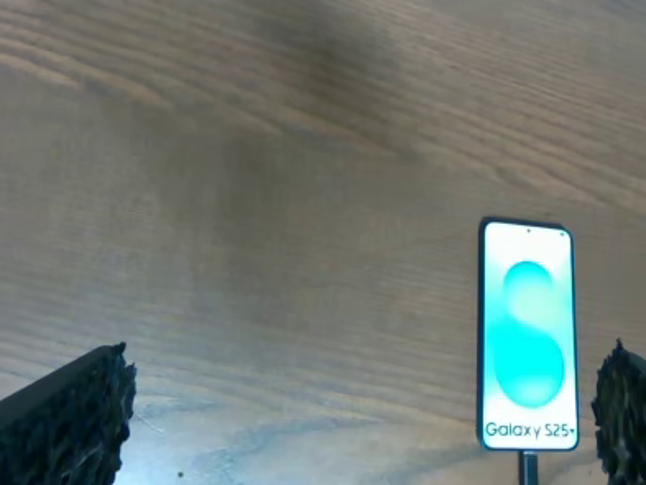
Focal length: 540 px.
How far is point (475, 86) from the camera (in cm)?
43.1
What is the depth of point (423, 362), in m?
0.364
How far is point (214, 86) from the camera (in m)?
0.371
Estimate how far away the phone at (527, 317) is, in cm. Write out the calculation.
Actual size ≈ 15.8 cm
Edge pixels: (527, 222), (527, 449)
Size in the image = 449 - 222 = 227 px
Distance from the camera = focal length * actual size / size in the image = 540 * 15.8 / 227 = 37.6 cm
